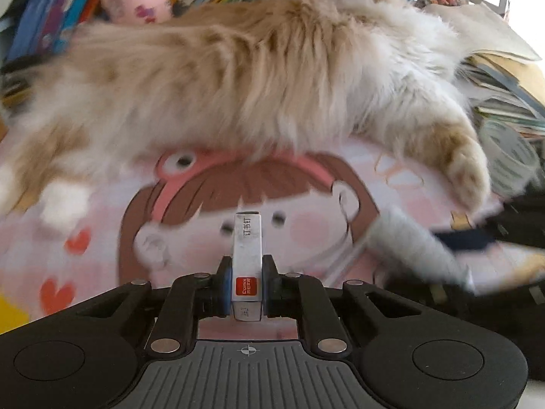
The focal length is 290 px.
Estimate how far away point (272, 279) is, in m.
0.104
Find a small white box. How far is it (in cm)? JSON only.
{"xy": [247, 223], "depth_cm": 14.8}
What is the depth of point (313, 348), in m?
0.058
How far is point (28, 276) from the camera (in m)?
0.165
